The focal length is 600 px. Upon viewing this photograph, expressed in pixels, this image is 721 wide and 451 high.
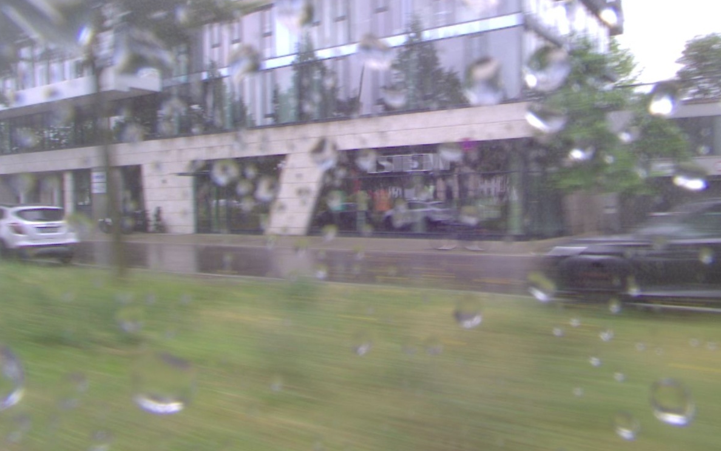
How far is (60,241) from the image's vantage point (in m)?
16.9

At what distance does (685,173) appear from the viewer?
2552 centimetres

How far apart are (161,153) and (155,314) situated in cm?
2604

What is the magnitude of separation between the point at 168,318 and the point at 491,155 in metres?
22.8

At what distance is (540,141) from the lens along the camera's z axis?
19.9 metres

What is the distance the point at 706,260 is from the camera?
6730mm

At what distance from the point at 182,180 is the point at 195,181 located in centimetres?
78

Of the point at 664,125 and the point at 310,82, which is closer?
the point at 664,125

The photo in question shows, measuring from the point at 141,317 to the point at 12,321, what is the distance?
1.43 metres

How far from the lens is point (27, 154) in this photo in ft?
130

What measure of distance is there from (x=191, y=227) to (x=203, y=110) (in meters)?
5.52

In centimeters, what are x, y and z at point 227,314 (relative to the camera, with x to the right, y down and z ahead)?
(-132, 86, 626)

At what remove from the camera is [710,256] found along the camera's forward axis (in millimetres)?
6733

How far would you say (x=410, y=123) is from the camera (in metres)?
22.1

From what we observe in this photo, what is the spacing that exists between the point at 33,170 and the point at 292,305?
38.0 metres

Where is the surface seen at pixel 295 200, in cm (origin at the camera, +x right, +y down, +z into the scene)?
(-270, -103, 2579)

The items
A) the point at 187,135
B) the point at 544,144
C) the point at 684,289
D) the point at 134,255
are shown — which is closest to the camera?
the point at 684,289

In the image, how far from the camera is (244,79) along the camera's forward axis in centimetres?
2801

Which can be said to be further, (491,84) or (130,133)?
(130,133)

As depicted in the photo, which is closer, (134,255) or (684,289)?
(684,289)

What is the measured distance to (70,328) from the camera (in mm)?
6658

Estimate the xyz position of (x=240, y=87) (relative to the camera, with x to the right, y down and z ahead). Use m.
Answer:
(-5.56, -6.25, 28.56)

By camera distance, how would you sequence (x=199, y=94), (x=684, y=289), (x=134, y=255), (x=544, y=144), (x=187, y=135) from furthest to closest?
(x=199, y=94) → (x=187, y=135) → (x=544, y=144) → (x=134, y=255) → (x=684, y=289)
